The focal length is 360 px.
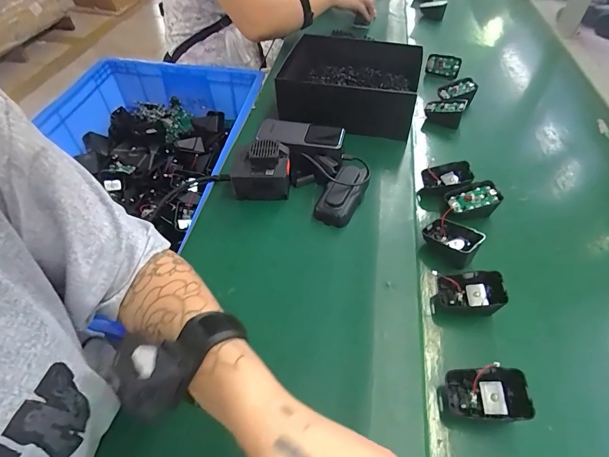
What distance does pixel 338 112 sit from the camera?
604 mm

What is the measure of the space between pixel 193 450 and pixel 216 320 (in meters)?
0.126

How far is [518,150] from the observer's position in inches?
24.27

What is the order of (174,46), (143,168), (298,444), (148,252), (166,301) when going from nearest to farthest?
(298,444) → (166,301) → (148,252) → (143,168) → (174,46)

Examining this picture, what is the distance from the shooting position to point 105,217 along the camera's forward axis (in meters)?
0.287

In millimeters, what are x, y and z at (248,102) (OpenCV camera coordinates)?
(-141, -321, 922)

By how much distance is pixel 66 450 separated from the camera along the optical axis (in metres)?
0.236

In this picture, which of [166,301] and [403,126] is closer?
[166,301]

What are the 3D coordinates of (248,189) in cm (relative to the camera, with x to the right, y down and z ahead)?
(-7.7, -5.5, 50.3)

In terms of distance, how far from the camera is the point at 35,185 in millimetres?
221

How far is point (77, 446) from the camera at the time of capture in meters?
0.249

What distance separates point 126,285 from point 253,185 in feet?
0.754

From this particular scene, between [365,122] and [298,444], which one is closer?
[298,444]

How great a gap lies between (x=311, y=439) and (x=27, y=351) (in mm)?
162

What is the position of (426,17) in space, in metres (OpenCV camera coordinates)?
(0.362, -0.621, 1.033)

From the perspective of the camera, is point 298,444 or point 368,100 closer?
point 298,444

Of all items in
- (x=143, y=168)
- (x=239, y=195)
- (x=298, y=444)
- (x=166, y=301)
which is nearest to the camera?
(x=298, y=444)

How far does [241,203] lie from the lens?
0.520m

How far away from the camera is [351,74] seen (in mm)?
678

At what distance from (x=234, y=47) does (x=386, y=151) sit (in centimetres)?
59.4

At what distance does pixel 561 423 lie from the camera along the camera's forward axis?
1.072 ft

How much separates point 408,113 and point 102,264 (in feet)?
1.563

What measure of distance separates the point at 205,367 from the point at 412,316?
0.232 metres
